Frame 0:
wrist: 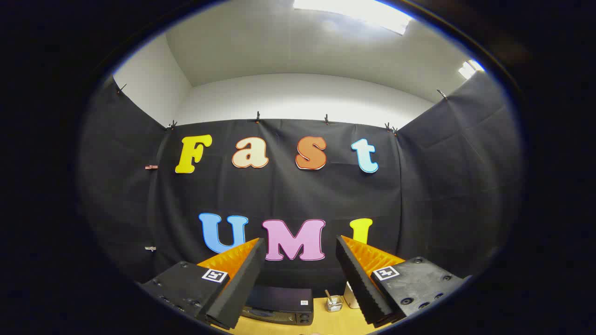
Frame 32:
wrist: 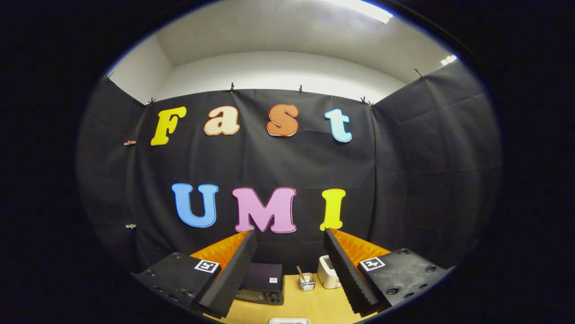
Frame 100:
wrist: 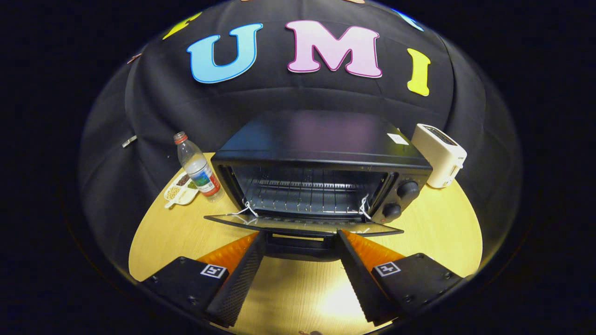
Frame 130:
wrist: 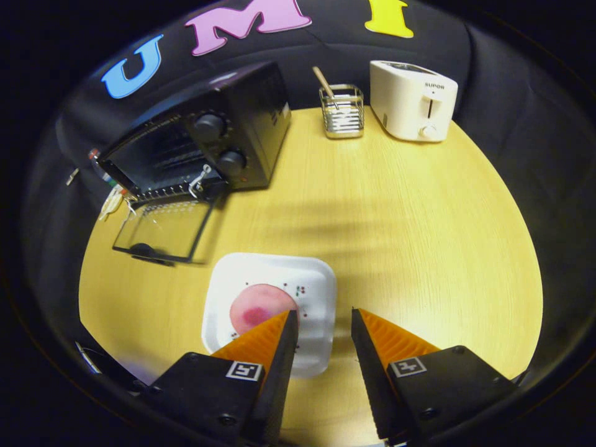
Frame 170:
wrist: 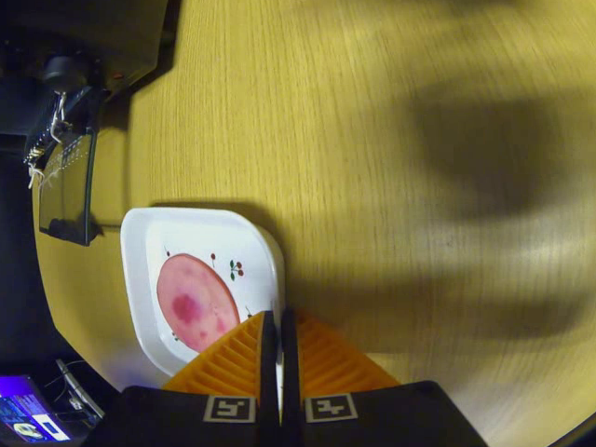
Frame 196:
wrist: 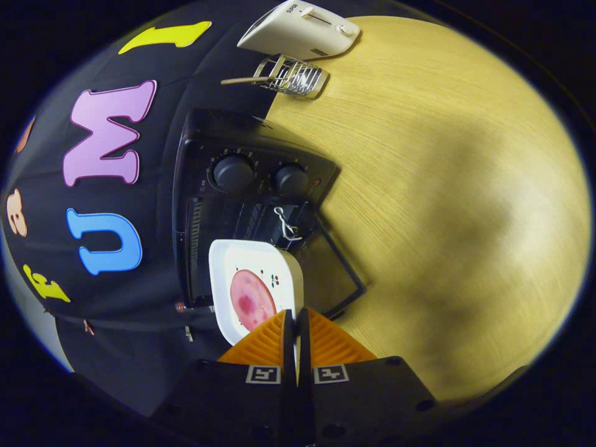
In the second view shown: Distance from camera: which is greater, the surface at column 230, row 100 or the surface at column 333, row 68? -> the surface at column 333, row 68
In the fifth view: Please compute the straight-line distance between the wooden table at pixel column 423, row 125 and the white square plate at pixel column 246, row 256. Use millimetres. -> 116 millimetres
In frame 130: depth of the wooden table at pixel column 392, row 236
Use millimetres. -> 220 millimetres
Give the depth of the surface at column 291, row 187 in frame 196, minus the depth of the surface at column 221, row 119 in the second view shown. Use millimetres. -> -555 millimetres
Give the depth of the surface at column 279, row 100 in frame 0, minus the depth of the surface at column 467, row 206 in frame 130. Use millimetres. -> 874 millimetres
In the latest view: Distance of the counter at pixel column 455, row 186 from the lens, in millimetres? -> 148 millimetres
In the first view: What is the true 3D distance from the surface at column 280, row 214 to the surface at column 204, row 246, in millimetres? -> 578 millimetres
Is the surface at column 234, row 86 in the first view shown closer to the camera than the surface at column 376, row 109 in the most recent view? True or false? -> false
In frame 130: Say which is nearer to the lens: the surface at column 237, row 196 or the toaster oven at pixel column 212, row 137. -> the toaster oven at pixel column 212, row 137
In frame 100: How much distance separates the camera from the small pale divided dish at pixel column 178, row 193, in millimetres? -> 364 millimetres
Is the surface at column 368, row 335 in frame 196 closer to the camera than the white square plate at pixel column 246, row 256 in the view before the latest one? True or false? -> false
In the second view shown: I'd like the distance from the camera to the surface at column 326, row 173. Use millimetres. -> 794 millimetres
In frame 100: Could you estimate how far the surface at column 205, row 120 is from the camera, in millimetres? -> 559 millimetres
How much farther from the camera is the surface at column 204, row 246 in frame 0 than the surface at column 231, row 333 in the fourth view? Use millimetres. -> 455 millimetres
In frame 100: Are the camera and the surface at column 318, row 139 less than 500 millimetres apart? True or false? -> true
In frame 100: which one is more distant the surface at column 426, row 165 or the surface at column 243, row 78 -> the surface at column 243, row 78
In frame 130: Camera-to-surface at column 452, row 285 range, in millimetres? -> 169 millimetres
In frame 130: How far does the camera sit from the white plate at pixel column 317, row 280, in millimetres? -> 210 millimetres
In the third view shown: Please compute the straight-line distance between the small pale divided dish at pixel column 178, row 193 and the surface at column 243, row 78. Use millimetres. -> 533 millimetres
